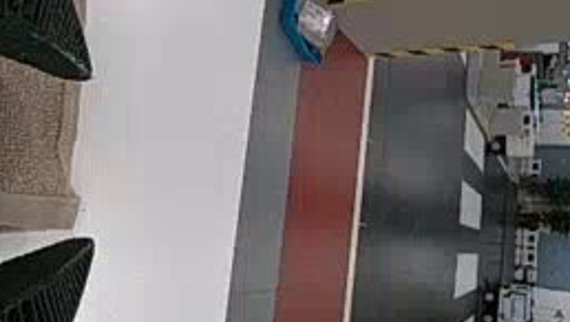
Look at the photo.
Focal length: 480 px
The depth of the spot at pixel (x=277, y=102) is 2.02 metres.
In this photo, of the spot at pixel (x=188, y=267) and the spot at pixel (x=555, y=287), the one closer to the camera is the spot at pixel (x=188, y=267).
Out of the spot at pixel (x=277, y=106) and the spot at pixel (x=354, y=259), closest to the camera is the spot at pixel (x=277, y=106).
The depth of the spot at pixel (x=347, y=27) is 2.50 metres.
